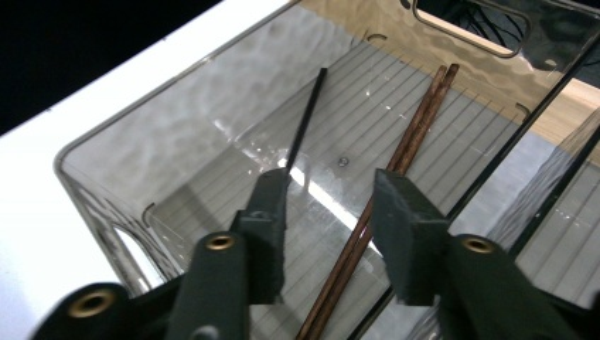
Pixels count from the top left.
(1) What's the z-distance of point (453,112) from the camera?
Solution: 231 mm
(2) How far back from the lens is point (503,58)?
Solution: 218 mm
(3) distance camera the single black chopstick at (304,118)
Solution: 242 mm
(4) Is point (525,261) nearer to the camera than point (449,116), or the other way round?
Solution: point (525,261)
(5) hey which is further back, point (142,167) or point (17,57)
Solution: point (17,57)
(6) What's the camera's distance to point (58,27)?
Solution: 300 mm
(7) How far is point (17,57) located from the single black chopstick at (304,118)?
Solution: 285 mm
